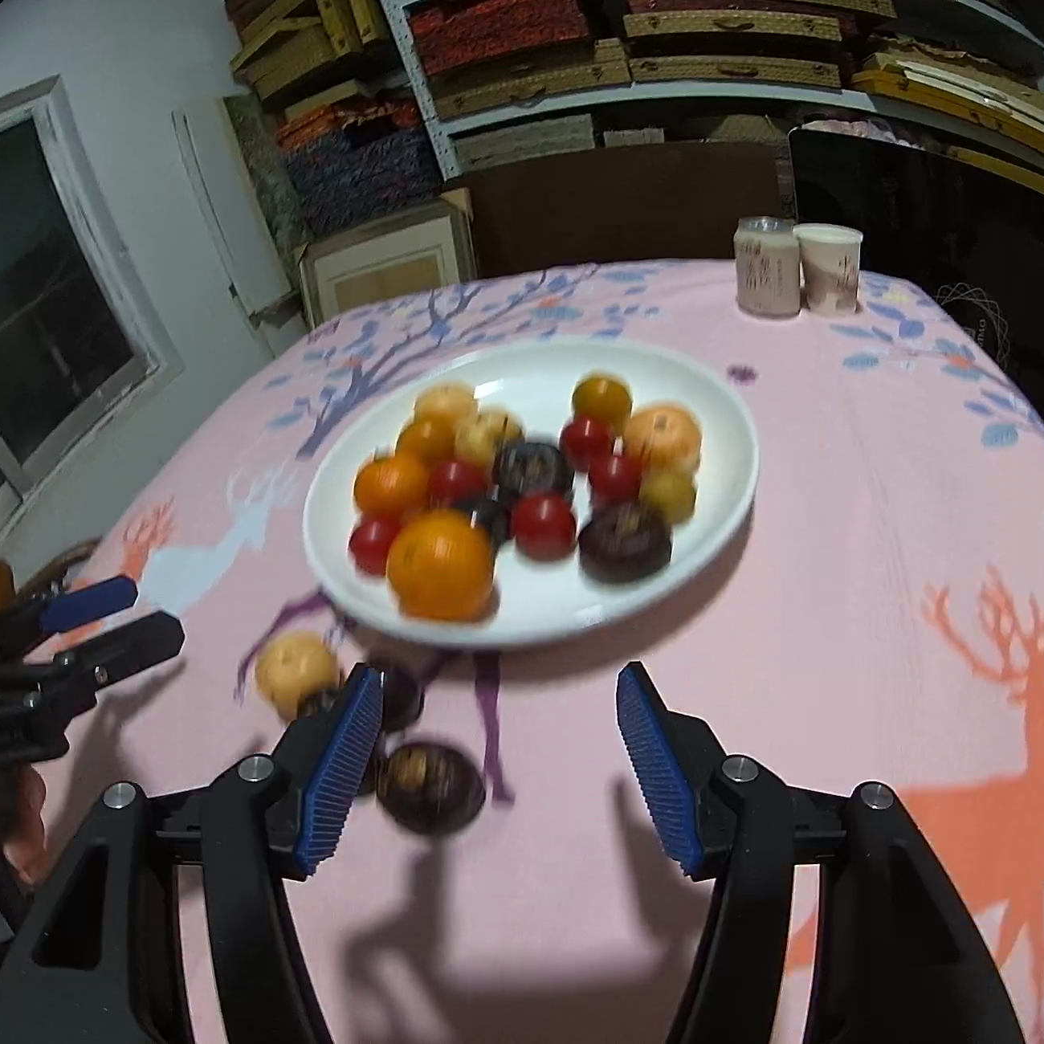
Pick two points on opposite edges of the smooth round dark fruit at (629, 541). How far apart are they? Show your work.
Real size ~ 4.1 cm
Opposite edges: (579, 549), (669, 536)
Size in pixels = sqrt((669 - 579)**2 + (549 - 536)**2) = 91 px
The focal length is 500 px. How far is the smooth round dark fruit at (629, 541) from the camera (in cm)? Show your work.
Depth = focal length * real size / size in pixels = 500 * 4.1 / 91 = 22.5 cm
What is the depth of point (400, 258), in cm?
126.9
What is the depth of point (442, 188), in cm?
116.0
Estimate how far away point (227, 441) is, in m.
0.463
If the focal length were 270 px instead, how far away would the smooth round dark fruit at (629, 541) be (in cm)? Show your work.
Depth = focal length * real size / size in pixels = 270 * 4.1 / 91 = 12.2 cm
